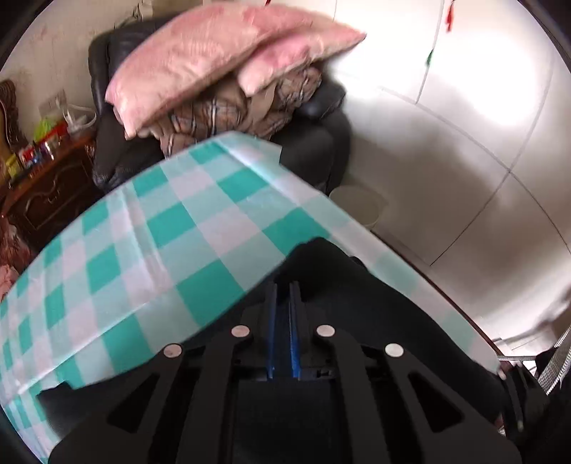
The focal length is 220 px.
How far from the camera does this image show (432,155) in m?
0.621

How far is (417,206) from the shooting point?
2.600ft

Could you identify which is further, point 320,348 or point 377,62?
point 377,62

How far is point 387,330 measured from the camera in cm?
14.1

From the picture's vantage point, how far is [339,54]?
0.628 m

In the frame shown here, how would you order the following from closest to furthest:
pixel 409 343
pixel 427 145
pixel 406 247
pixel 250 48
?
pixel 409 343 → pixel 250 48 → pixel 427 145 → pixel 406 247

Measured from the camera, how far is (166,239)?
23.2 cm

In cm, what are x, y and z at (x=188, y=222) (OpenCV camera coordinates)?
(-11.7, -1.4, 24.7)

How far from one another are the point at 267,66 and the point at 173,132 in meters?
0.311

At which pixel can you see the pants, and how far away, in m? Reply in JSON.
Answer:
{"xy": [375, 303], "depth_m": 0.152}

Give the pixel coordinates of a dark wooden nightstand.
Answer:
(46, 193)

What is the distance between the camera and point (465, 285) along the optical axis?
74.2cm

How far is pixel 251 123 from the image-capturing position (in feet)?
1.837

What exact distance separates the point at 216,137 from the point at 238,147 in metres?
0.062

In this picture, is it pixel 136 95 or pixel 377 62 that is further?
pixel 377 62

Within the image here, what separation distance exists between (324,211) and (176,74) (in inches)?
17.03

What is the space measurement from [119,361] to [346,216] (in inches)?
12.02

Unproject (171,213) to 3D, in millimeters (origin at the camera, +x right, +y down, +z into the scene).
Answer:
(-147, -26, 255)

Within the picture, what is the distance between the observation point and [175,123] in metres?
0.417
